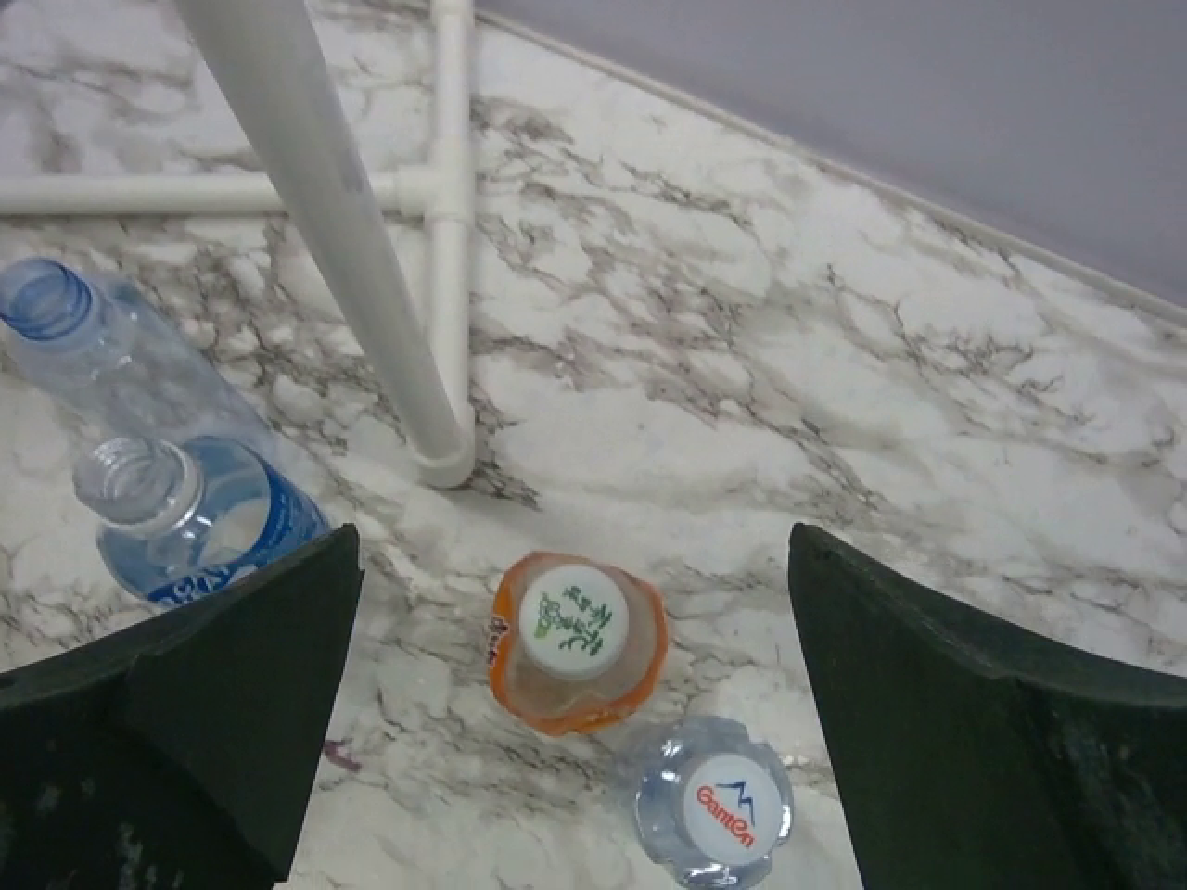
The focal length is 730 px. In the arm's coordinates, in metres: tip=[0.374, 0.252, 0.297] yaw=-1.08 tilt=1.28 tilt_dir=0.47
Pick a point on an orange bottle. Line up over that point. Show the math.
Orange bottle: at (579, 629)
Spot straight below the gripper: (569, 598)
Gap right in the picture: about 0.003 m
Gap up in the picture: about -0.009 m
Picture right, in the arm's axes = (cos(yaw), sin(yaw)) = (cos(-1.08), sin(-1.08)) = (0.471, -0.882)
Picture up, in the arm's axes = (-sin(yaw), cos(yaw)) = (0.882, 0.471)
Move = gap right * picture right + gap up * picture up = 0.003 * (0.471, -0.882) + (-0.009) * (0.882, 0.471) = (-0.007, -0.007) m
New position = tip + move = (0.374, 0.252) + (-0.007, -0.007) = (0.367, 0.245) m
Length of the move = sqrt((-0.007)^2 + (-0.007)^2) = 0.010 m
Lined up already (within 0.02 m)? 0.010 < 0.02, so yes
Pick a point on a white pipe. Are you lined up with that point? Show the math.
White pipe: at (262, 50)
Spot straight below the gripper: (569, 598)
Gap right in the picture: about -0.068 m
Gap up in the picture: about 0.101 m
Picture right, in the arm's axes = (cos(yaw), sin(yaw)) = (cos(-1.08), sin(-1.08)) = (0.471, -0.882)
Picture up, in the arm's axes = (-sin(yaw), cos(yaw)) = (0.882, 0.471)
Move = gap right * picture right + gap up * picture up = -0.068 * (0.471, -0.882) + 0.101 * (0.882, 0.471) = (0.057, 0.108) m
New position = tip + move = (0.374, 0.252) + (0.057, 0.108) = (0.431, 0.360) m
Length of the move = sqrt(0.057^2 + 0.108^2) = 0.122 m
Lined up (within 0.02 m)? 0.122 >= 0.02, so no
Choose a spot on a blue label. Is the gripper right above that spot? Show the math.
Blue label: at (293, 523)
Spot straight below the gripper: (569, 598)
Gap right in the picture: about -0.104 m
Gap up in the picture: about 0.045 m
Picture right, in the arm's axes = (cos(yaw), sin(yaw)) = (cos(-1.08), sin(-1.08)) = (0.471, -0.882)
Picture up, in the arm's axes = (-sin(yaw), cos(yaw)) = (0.882, 0.471)
Move = gap right * picture right + gap up * picture up = -0.104 * (0.471, -0.882) + 0.045 * (0.882, 0.471) = (-0.009, 0.113) m
New position = tip + move = (0.374, 0.252) + (-0.009, 0.113) = (0.365, 0.365) m
Length of the move = sqrt((-0.009)^2 + 0.113^2) = 0.113 m
Lined up (within 0.02 m)? 0.113 >= 0.02, so no
